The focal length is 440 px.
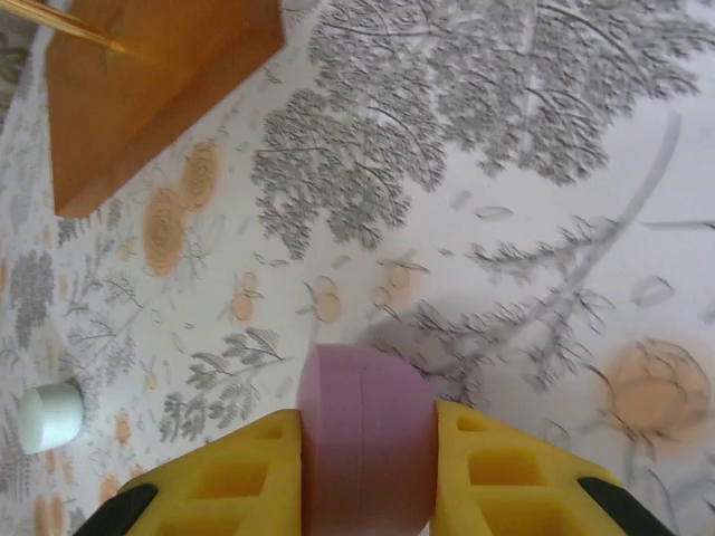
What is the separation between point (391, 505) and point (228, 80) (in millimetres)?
166

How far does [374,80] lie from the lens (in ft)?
0.45

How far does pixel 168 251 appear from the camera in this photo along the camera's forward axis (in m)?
0.22

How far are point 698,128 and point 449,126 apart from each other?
2.19 inches

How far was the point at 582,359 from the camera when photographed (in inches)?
3.81

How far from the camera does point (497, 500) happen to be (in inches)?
2.31

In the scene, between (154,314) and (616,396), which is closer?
(616,396)

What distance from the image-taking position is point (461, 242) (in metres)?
0.12

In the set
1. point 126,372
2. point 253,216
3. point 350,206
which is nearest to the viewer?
point 350,206

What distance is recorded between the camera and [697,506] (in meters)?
0.08

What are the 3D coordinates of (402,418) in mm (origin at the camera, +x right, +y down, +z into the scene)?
(8, 29, 83)

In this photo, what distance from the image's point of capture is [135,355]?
0.784 ft

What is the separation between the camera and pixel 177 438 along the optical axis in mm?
210

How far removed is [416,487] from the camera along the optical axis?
8.2 cm

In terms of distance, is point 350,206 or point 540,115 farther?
point 350,206

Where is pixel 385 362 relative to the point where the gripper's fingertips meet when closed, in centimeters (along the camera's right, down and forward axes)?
(0.4, -1.5, 0.1)

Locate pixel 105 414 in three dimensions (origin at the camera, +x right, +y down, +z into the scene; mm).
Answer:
(-156, 90, 264)

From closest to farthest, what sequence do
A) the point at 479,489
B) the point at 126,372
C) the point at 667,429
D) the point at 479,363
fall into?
the point at 479,489 → the point at 667,429 → the point at 479,363 → the point at 126,372

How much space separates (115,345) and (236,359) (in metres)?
0.12

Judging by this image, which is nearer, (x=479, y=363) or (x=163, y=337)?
(x=479, y=363)

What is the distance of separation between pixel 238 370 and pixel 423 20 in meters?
0.14

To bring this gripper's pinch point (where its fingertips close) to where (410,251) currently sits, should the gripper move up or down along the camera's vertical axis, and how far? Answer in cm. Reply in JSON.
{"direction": "up", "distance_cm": 4.0}

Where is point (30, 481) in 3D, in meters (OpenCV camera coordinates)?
(-0.277, 0.180, 0.362)

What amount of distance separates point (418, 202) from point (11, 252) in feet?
1.50

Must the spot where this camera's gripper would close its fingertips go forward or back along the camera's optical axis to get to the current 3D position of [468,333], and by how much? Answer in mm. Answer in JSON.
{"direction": "forward", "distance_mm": 21}

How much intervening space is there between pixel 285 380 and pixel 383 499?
8.5 centimetres

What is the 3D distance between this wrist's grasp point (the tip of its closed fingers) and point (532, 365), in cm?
4.3
